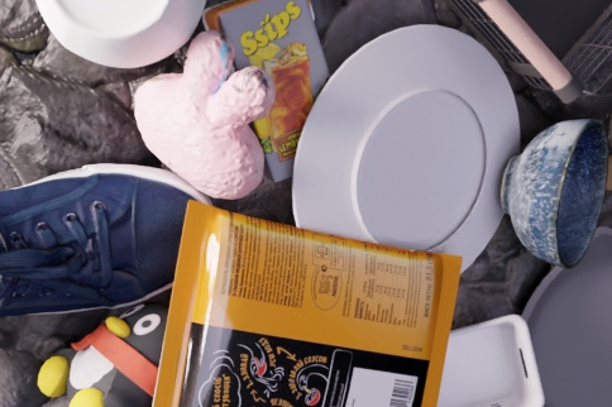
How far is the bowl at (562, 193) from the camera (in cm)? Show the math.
Edge pixels: (565, 120), (565, 268)
Real size: about 11.3 cm
Size in the image = 268 - 120 = 148 px
Focal length: about 1160 px
Depth = focal length * real size / size in the image = 1160 * 11.3 / 148 = 88.6 cm
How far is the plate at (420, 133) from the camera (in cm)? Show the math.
Edge pixels: (440, 25), (384, 244)
Real size: about 16.6 cm
Size in the image = sqrt((440 - 384)^2 + (244 - 25)^2) = 226 px
Depth = focal length * real size / size in the image = 1160 * 16.6 / 226 = 85.2 cm
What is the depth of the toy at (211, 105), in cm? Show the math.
Edge pixels: (147, 79), (256, 188)
Real size: about 10.4 cm
Size in the image = sqrt((256 - 147)^2 + (188 - 79)^2) = 154 px
Depth = focal length * real size / size in the image = 1160 * 10.4 / 154 = 78.3 cm
